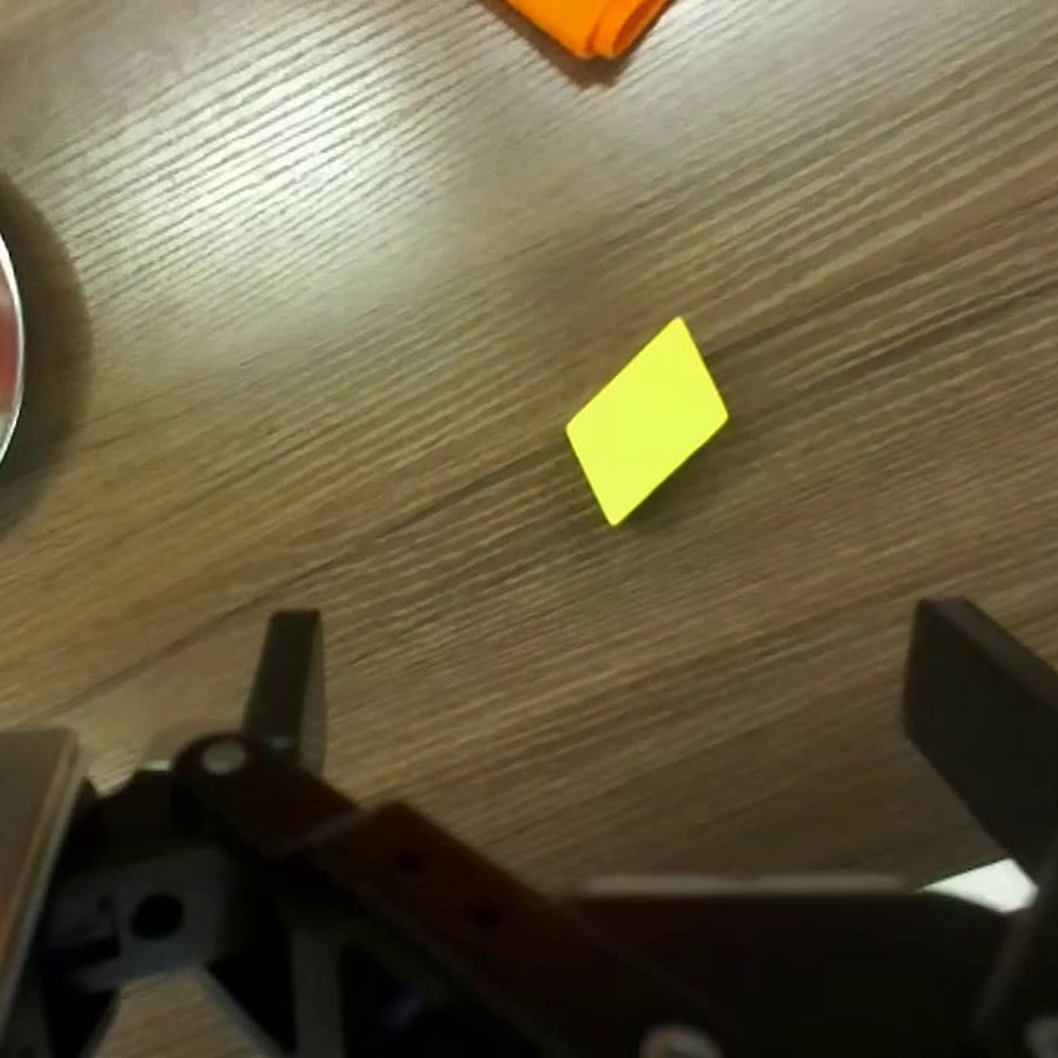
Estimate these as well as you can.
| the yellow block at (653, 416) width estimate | 3 centimeters. |
